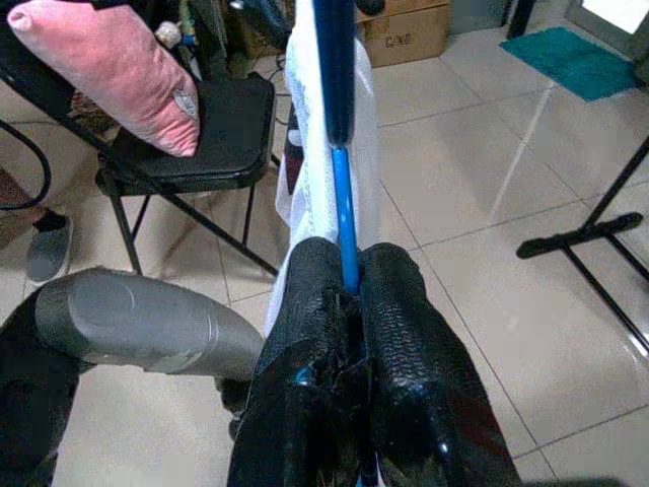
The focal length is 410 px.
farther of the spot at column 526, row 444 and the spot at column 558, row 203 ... The spot at column 558, row 203
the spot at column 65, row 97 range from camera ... 29.8 inches
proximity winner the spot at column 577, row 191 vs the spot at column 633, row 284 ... The spot at column 633, row 284
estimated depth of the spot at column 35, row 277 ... 47.4 inches
